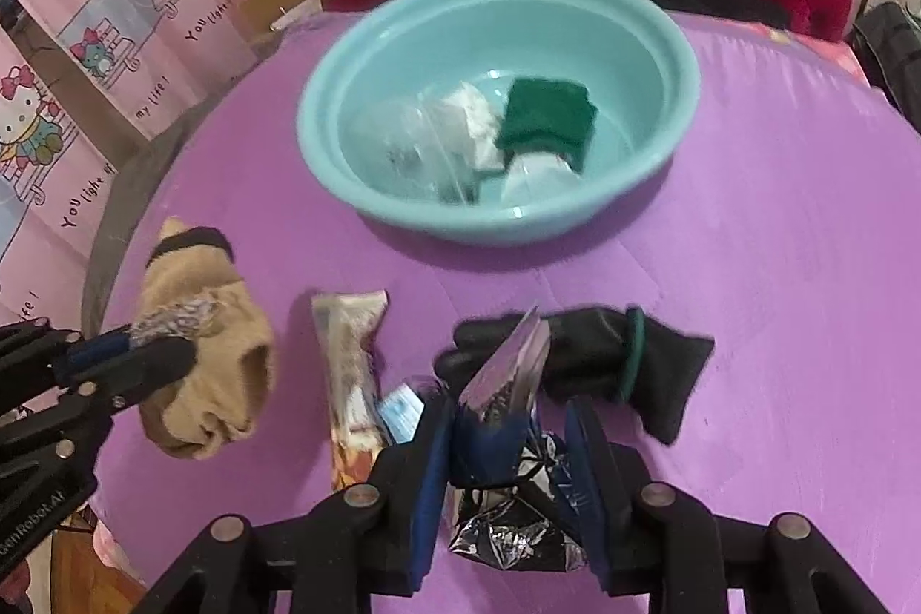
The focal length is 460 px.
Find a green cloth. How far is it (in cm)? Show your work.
Position in the image: (549, 116)
Edge pixels: (503, 119), (593, 128)
Span in the image = √((593 - 503)² + (128 - 119)²) = 90 px
Real span ≈ 6.3 cm
Depth = focal length × real span / span in the image = 460 × 6.3 / 90 = 32.2 cm
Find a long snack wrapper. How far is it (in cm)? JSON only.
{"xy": [347, 320], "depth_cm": 27.8}
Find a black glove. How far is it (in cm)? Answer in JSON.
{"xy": [594, 357], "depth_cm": 23.4}
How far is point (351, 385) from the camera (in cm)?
25.3
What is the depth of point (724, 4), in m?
0.721
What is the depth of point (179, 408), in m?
0.136
